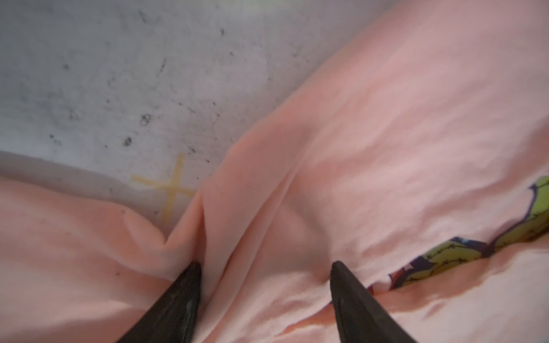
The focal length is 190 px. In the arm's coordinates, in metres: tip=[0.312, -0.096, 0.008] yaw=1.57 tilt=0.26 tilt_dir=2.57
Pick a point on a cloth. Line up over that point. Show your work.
Cloth: at (399, 155)
Where the gripper would land: (265, 276)
Gap right in the image ≈ 0.056 m
Gap up in the image ≈ 0.057 m
Image right, in the arm's axes = (cos(yaw), sin(yaw)) = (cos(1.57), sin(1.57)) = (0.001, 1.000)
Image up, in the arm's axes = (-sin(yaw), cos(yaw)) = (-1.000, 0.001)
Move = gap right × image right + gap up × image up = 0.056 × (0.001, 1.000) + 0.057 × (-1.000, 0.001) = (-0.057, 0.056) m
Goal = tip + move = (0.312, -0.096) + (-0.057, 0.056) = (0.255, -0.040) m
Distance to move = √((-0.057)² + 0.056²) = 0.080 m
Lined up already (within 0.02 m)? 0.080 ≥ 0.02, so no
